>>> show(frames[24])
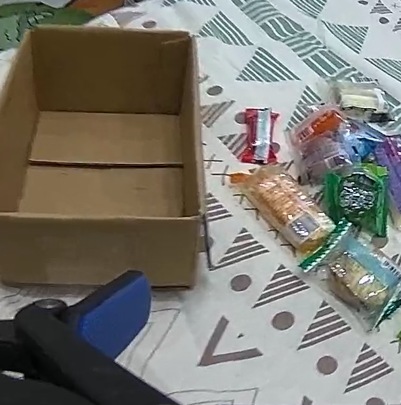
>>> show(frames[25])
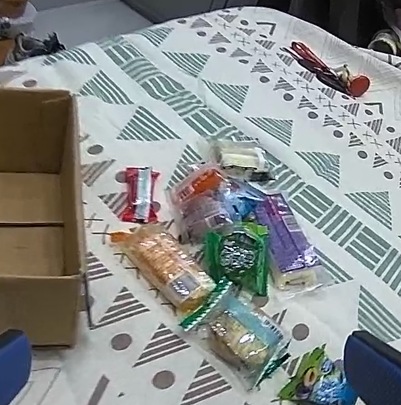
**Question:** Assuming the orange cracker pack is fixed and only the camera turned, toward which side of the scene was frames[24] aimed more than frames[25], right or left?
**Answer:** left

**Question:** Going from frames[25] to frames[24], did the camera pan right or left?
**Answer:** left

